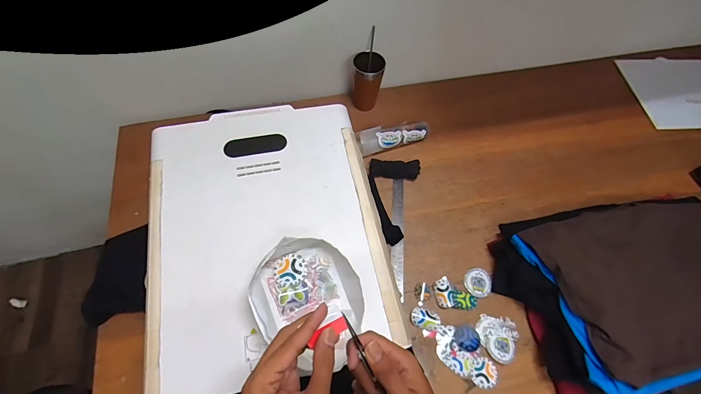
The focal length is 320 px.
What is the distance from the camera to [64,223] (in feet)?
5.178

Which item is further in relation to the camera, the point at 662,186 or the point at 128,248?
the point at 662,186

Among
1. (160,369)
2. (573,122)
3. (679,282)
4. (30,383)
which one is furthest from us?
(30,383)

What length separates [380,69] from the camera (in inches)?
32.56

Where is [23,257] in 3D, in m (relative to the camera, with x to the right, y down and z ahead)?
(-1.522, 0.284, 1.510)

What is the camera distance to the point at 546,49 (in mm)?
1088

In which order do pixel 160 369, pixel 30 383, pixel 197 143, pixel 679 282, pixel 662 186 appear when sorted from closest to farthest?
pixel 160 369, pixel 197 143, pixel 679 282, pixel 662 186, pixel 30 383

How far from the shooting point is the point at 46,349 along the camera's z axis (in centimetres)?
130.4

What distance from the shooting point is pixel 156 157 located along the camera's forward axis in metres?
0.626

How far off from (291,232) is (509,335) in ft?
1.648

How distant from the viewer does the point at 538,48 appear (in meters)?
1.104

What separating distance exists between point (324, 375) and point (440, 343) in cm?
44.4

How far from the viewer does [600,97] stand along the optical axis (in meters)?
1.013

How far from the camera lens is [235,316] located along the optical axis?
0.510m

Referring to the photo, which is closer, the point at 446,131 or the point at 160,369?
the point at 160,369

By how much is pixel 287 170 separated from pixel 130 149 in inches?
19.48

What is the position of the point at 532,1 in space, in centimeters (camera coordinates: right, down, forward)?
(57.7, -62.2, 103.0)

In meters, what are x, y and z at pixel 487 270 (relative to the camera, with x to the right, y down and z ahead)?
(0.310, 0.166, 0.736)

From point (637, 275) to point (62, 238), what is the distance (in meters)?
2.209

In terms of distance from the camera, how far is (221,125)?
0.664 meters

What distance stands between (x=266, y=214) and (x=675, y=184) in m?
1.077

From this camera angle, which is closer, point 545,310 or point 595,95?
point 545,310

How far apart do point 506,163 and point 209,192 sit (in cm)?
72.2
